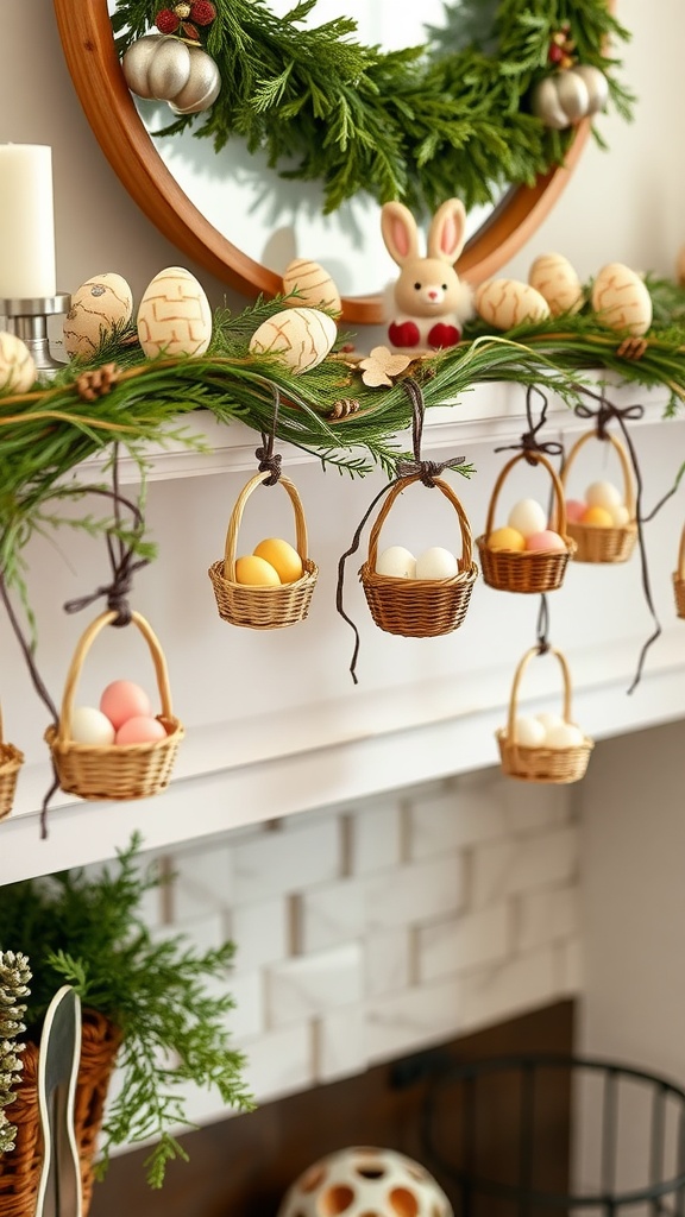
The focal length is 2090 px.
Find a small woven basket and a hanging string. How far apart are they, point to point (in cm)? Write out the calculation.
Small woven basket: pixel (113, 757), depth ≈ 132.1 cm
Hanging string: pixel (403, 472), depth ≈ 145.5 cm
Offset across the image ≈ 26.6 cm
Depth offset = 145.5 - 132.1 = 13.4 cm
Straight-line distance = √(offset across the image² + depth offset²) = √(26.6² + 13.4²) = 29.8 cm
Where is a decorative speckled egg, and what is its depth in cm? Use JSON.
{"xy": [175, 315], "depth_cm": 137.8}
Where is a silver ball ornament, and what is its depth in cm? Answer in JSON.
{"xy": [173, 73], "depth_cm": 151.4}
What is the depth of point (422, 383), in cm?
148.7
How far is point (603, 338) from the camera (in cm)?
163.4
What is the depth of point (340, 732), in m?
1.70
